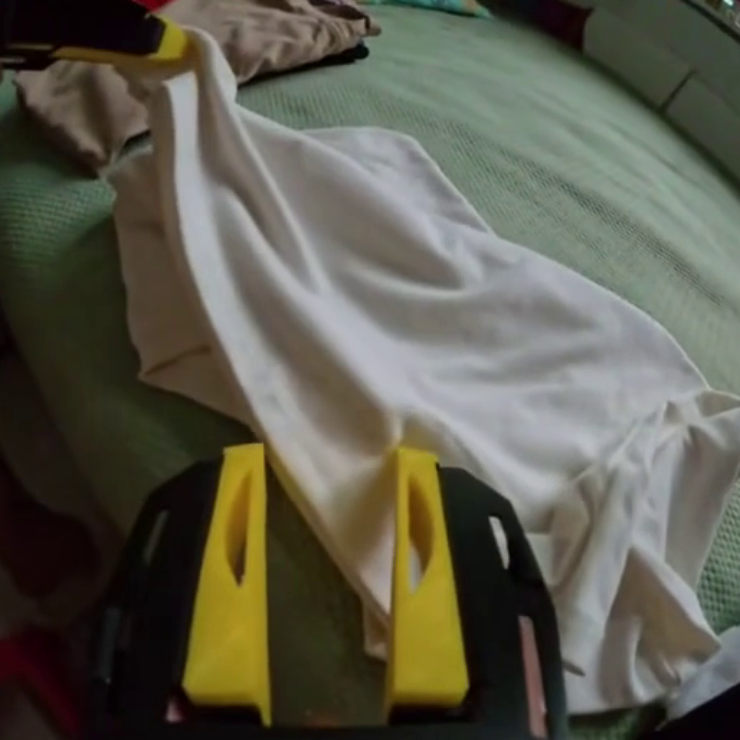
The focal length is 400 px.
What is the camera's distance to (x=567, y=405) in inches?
9.27

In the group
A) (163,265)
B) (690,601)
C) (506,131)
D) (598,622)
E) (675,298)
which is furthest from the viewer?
(506,131)

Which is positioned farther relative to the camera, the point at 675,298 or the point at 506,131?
the point at 506,131

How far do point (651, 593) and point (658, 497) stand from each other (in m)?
0.06

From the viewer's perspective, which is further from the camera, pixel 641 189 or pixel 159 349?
pixel 641 189

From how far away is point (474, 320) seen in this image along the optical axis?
0.791 ft

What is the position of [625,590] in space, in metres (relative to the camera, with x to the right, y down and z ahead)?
(0.127, 0.098, 0.153)

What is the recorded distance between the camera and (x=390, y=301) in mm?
232

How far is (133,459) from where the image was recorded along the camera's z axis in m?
0.19

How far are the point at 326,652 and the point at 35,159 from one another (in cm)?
48.7

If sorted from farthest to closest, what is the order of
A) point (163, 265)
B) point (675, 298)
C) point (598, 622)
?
point (675, 298)
point (163, 265)
point (598, 622)

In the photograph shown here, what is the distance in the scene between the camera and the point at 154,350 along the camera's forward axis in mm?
202

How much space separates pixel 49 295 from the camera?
233 millimetres

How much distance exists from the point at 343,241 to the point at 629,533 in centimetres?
21.6

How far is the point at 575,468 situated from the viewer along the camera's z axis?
0.693 feet

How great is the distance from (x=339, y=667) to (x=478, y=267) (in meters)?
0.24

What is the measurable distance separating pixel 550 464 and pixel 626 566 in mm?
70

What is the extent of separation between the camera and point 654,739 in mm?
116

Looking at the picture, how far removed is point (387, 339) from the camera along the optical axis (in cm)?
22.4

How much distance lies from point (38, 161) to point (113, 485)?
1.131 feet

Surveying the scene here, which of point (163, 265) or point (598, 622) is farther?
point (163, 265)

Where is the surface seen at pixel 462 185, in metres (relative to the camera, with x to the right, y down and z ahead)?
(0.080, -0.162, 0.336)

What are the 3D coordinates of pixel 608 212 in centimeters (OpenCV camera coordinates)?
(25.1, -17.8, 38.4)
